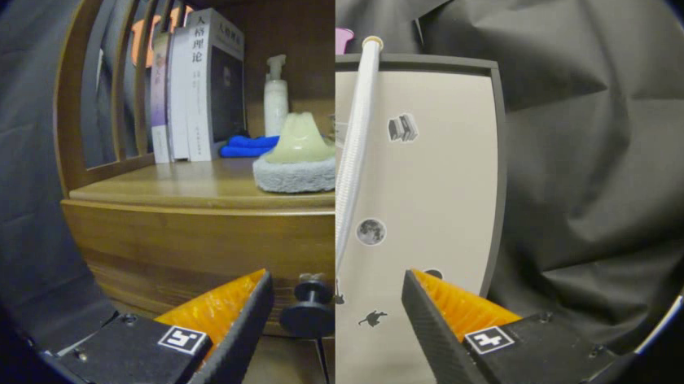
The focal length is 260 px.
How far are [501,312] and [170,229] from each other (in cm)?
20.8

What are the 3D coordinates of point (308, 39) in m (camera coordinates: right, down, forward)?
(-0.068, -0.345, 0.434)

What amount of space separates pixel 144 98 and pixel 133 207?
25.4cm

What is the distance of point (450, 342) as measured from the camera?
7.2 cm

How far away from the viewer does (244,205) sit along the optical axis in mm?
159

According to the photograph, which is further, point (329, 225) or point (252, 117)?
point (252, 117)

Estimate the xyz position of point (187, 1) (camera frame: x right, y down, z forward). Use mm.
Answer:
(-313, -425, 305)

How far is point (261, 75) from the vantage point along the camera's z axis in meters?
0.450

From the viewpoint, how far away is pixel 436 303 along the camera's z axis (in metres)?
0.105

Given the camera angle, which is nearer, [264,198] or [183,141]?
[264,198]

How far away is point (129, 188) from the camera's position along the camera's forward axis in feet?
0.617

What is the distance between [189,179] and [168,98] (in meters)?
0.206

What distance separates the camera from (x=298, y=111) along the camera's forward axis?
0.481 m

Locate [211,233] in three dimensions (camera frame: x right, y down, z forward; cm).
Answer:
(-8.7, 3.3, 16.0)

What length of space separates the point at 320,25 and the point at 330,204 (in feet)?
1.559

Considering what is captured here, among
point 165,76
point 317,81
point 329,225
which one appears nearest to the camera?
point 329,225

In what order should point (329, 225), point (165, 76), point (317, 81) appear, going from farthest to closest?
point (317, 81) → point (165, 76) → point (329, 225)

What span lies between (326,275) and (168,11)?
1.706ft

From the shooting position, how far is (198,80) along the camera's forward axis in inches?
11.85

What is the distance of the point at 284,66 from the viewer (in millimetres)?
449

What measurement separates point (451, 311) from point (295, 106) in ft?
1.559

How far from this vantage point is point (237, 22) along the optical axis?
0.404 m
